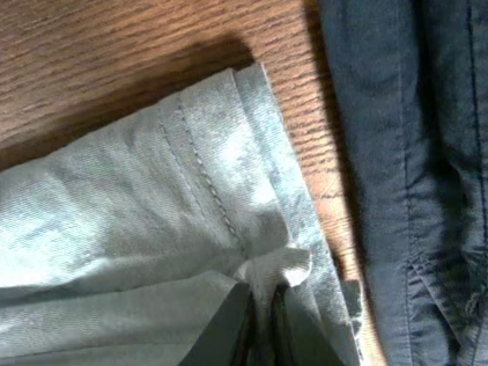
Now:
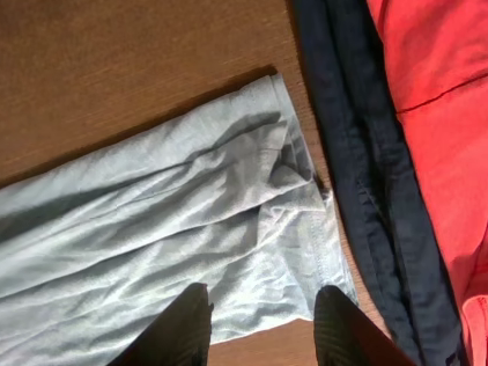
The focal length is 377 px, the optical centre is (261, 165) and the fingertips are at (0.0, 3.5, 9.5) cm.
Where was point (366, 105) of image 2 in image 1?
[475, 149]
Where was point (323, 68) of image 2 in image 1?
[371, 44]
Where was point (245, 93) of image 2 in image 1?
[170, 118]
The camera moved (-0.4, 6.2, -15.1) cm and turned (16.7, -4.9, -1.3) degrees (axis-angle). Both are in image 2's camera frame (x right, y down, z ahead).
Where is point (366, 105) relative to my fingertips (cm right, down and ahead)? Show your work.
Match in image 1: (475, 149)
Lens distortion: small
With the camera's turn undone = (475, 149) rotated by (-16.7, 4.9, 1.3) degrees = (527, 269)
Parallax in y = 269 - 105 = 164 px
Pixels from centre = 269 - 165 = 104 px
Depth = (focal length × move down - pixels from centre × move ahead) / parallax = (377 × 6.2 - 104 × (-15.1)) / 164 = (2337.4 - (-1570.4)) / 164 = 3907.8 / 164 = 23.8 cm
Right of the camera = (x - centre x) × depth / focal length = (366 - 261) × 23.8 / 377 = 6.6 cm
Down from the camera = (y - centre y) × depth / focal length = (105 - 165) × 23.8 / 377 = -3.8 cm
Offset = (right, down, depth) - fingertips = (6.6, -3.8, 23.8) - (0.0, 3.5, 9.5) = (6.6, -7.3, 14.3) cm
Would closing now pinch that exact spot? no
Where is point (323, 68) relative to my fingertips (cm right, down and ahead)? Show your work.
Match in image 1: (371, 44)
Lens distortion: small
With the camera's turn undone = (371, 44) rotated by (-16.7, 4.9, 1.3) degrees = (402, 159)
Parallax in y = 159 - 68 = 91 px
Pixels from centre = 159 - 165 = -6 px
Depth = (focal length × move down - pixels from centre × move ahead) / parallax = (377 × 6.2 - (-6) × (-15.1)) / 91 = (2337.4 - 90.6) / 91 = 2246.8 / 91 = 24.7 cm
Right of the camera = (x - centre x) × depth / focal length = (323 - 261) × 24.7 / 377 = 4.1 cm
Down from the camera = (y - centre y) × depth / focal length = (68 - 165) × 24.7 / 377 = -6.4 cm
Offset = (right, down, depth) - fingertips = (4.1, -6.4, 24.7) - (0.0, 3.5, 9.5) = (4.1, -9.9, 15.2) cm
Would closing now pinch that exact spot? no
